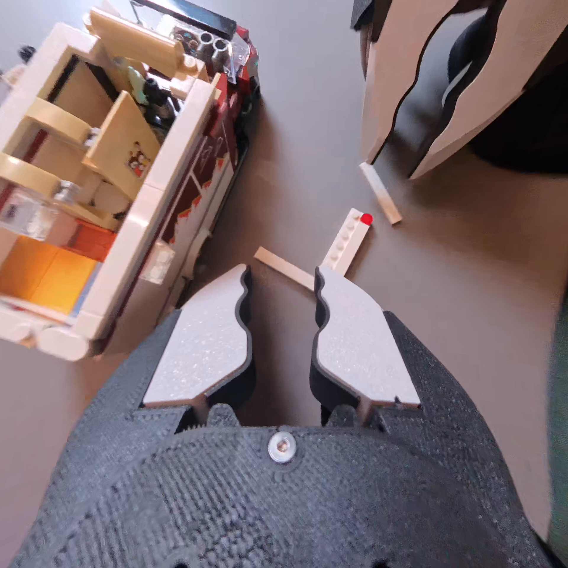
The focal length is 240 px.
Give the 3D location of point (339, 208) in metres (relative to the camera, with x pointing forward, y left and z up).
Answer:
(0.165, -0.038, 0.052)

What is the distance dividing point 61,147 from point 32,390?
0.13 meters

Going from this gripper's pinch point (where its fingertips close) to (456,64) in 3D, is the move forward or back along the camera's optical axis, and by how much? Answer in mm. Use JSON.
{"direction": "forward", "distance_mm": 35}

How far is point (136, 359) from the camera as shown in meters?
0.07

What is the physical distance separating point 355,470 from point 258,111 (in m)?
0.20

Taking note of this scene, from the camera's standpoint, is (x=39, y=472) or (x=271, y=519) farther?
(x=39, y=472)

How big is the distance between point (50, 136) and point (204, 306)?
0.09m

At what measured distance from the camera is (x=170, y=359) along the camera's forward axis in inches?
2.87

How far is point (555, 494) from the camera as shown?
0.15 meters

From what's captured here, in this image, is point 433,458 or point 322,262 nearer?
point 433,458

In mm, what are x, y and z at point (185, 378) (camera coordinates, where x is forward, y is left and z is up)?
(68, 28, -27)

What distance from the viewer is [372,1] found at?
4.64 inches

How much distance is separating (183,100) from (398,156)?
14.8cm

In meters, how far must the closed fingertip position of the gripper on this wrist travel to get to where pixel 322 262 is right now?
0.03

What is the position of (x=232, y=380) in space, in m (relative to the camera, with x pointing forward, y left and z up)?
(0.068, 0.015, -0.028)

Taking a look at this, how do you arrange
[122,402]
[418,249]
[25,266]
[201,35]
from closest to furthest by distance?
[122,402] < [25,266] < [201,35] < [418,249]

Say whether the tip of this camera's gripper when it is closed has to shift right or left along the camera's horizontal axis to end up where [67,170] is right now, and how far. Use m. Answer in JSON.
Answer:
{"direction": "left", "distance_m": 0.097}

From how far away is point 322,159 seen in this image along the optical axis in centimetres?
16.9

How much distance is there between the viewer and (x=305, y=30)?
0.18 meters

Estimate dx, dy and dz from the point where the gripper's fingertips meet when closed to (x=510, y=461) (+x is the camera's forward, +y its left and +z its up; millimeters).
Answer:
(6, -143, -121)

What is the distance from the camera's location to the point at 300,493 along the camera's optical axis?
0.143 ft

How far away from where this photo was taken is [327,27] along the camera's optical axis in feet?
0.60

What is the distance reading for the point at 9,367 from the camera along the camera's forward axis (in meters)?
0.13

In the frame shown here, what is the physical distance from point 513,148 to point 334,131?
0.13m

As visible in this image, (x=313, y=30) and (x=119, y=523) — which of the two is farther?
(x=313, y=30)

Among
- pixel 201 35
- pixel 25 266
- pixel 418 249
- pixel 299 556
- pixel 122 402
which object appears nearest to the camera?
pixel 299 556

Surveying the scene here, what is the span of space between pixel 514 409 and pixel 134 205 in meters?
0.24
